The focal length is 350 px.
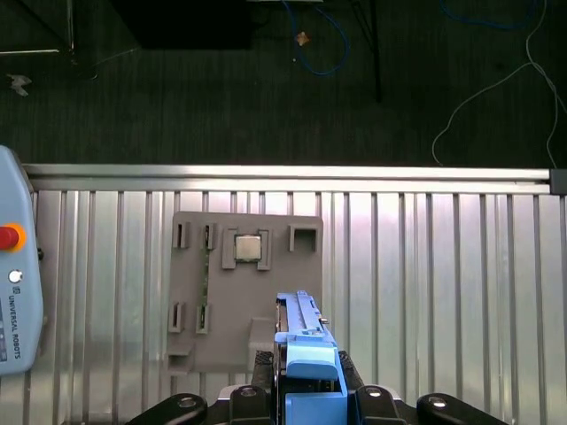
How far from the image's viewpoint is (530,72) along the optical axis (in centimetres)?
137.9

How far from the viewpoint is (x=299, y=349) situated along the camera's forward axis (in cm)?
12.2

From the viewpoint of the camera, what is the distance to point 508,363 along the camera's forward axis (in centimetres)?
49.2

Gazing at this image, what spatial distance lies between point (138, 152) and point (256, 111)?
1.534 ft

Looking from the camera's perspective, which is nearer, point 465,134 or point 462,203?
point 462,203

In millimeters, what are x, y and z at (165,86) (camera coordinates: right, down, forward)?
(-448, -493, 1320)

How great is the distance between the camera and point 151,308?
0.480 metres

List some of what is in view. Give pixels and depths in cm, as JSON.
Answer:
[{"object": "small square chip", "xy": [250, 248], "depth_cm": 46.8}, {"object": "grey fixture plate", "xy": [244, 292], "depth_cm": 47.6}, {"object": "teach pendant", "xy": [13, 292], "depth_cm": 43.9}]

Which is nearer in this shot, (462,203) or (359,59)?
(462,203)

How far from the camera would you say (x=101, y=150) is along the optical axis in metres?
1.299

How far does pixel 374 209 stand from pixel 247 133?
3.000ft

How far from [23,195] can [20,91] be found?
3.736 feet

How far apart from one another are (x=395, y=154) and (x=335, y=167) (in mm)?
923

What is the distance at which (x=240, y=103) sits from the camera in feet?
4.347

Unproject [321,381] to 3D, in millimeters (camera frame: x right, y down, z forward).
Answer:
(13, 58, 124)

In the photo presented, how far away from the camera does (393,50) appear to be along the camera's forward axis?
135.9cm

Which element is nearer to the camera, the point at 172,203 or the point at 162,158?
the point at 172,203

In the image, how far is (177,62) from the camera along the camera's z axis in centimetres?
132.6
